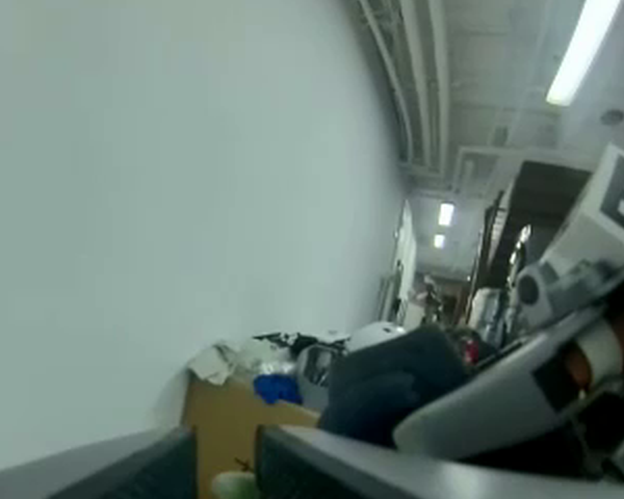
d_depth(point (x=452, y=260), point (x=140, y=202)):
405.8 centimeters
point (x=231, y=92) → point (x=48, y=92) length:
52.4 centimeters
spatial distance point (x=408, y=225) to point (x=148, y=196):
428.0 centimeters
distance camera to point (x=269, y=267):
116.2 centimeters
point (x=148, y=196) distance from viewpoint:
61.5 centimeters
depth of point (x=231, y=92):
82.6 centimeters
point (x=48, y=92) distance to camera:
37.8 centimeters
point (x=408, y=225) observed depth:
453.1 centimeters
